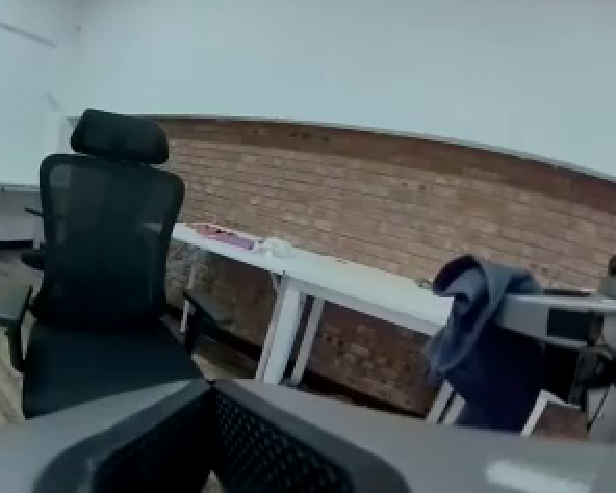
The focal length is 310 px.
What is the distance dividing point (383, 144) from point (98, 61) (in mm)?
2457

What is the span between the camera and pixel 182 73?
1.80 meters

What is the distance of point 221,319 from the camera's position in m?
0.85

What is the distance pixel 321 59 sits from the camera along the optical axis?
1533mm

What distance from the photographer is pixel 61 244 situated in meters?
0.79

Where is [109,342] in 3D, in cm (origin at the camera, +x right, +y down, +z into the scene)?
(-59.9, 31.7, 83.0)

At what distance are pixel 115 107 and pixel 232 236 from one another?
156.9 centimetres

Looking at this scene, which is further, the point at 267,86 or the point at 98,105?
the point at 98,105

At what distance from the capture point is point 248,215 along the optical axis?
1.86 m

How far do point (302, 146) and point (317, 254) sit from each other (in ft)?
2.00

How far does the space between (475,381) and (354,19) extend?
1.76 metres

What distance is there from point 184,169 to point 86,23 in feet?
6.71

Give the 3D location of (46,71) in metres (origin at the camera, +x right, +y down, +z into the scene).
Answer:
(-2.333, -1.676, 1.986)

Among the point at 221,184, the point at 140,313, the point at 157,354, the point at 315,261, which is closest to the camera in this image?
the point at 157,354

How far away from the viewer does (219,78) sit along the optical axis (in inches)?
67.55

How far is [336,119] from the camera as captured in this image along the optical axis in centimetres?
155.2

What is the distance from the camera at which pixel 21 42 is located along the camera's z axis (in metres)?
1.67

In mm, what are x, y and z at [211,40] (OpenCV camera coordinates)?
(-547, -1333, 1711)

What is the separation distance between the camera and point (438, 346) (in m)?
0.28

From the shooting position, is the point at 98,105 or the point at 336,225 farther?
the point at 98,105

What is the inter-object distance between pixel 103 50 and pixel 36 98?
81.5cm

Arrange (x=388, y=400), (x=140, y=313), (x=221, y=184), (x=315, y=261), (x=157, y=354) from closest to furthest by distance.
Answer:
(x=157, y=354)
(x=140, y=313)
(x=315, y=261)
(x=388, y=400)
(x=221, y=184)

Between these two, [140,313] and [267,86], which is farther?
[267,86]
